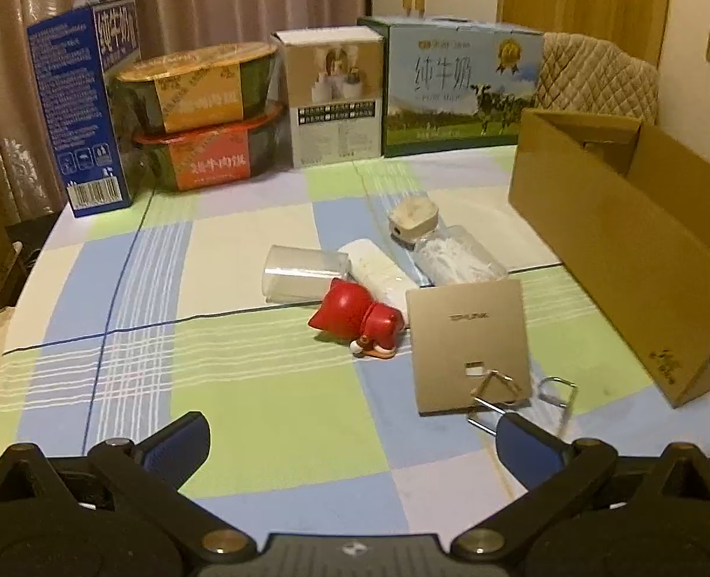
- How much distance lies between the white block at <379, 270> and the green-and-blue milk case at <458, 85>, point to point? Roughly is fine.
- approx. 36 cm
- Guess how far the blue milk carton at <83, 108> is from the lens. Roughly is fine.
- approx. 42 cm
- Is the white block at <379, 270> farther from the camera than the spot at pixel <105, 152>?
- no
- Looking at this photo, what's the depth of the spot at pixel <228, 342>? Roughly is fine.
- approx. 35 cm
